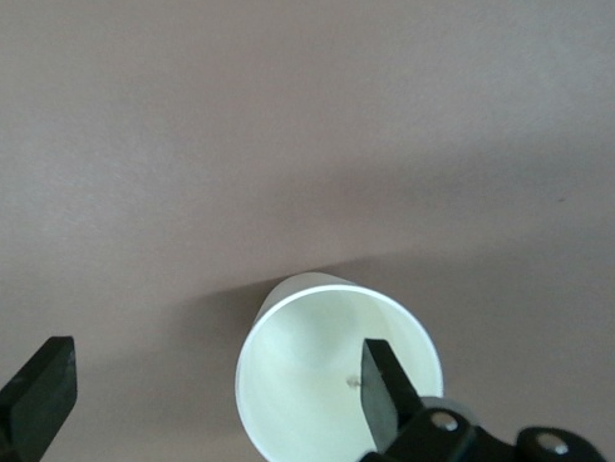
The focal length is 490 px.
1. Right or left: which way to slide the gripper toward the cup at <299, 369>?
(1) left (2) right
(2)
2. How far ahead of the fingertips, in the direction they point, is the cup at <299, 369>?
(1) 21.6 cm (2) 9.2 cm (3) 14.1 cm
(2)
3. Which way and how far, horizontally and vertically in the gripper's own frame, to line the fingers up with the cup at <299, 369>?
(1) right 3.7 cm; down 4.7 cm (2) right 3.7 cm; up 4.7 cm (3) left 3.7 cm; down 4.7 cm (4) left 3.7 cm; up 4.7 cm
(1)
